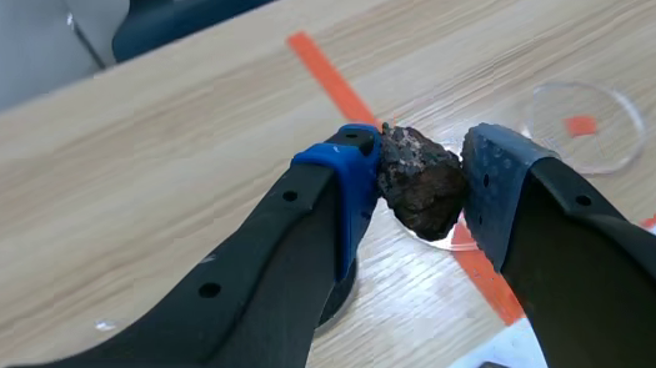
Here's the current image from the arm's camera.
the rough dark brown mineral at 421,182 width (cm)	3
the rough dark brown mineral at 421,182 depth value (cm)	13
